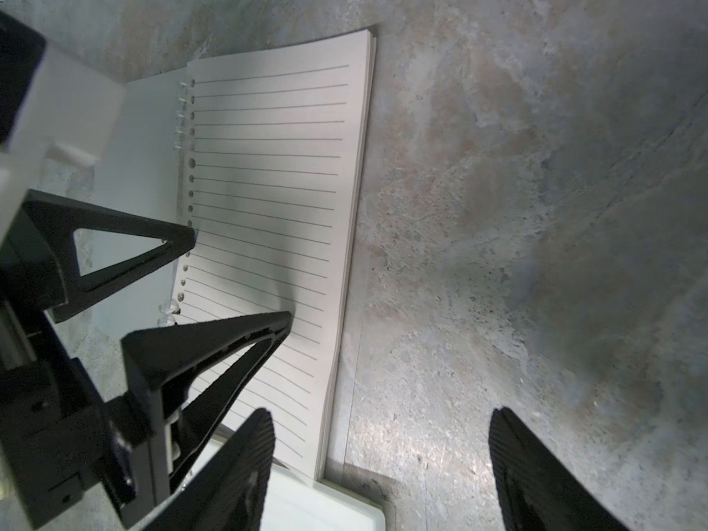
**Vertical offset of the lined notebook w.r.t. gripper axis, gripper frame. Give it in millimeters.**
Up 75mm.

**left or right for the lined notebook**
Left.

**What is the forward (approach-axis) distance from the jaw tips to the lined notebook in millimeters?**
138mm.

